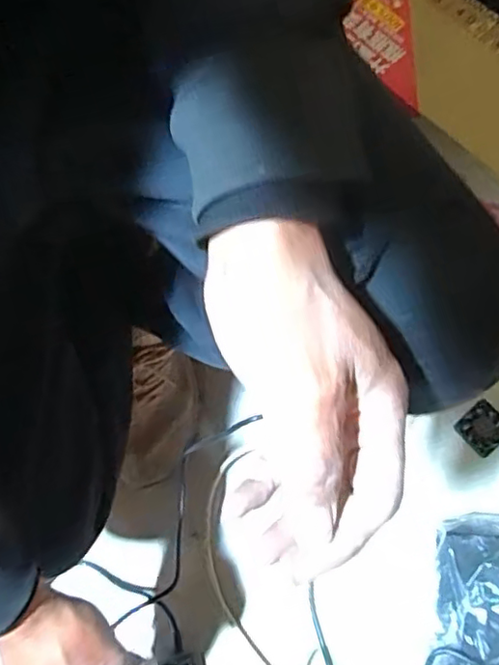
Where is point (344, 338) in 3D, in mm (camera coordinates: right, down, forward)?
(38, 2, 234)

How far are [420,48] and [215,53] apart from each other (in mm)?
335

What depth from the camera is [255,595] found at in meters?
0.643

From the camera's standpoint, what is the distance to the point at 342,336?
0.770 feet

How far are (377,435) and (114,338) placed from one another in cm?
36.2

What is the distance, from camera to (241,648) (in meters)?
0.635

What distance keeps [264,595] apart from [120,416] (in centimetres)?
25.8

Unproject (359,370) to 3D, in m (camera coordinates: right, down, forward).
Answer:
(0.045, 0.014, 0.238)

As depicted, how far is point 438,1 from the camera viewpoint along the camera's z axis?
0.517m

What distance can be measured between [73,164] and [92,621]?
30.7 cm

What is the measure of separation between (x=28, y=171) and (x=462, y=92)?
0.359 metres

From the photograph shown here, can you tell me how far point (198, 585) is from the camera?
0.660 metres

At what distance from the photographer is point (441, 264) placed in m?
0.296

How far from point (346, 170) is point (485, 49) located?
0.330 meters

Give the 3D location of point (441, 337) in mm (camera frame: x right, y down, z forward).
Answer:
(96, 2, 289)

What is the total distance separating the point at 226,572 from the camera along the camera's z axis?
0.660m

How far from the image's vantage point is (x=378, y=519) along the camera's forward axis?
9.73 inches

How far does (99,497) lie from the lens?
50.2 centimetres
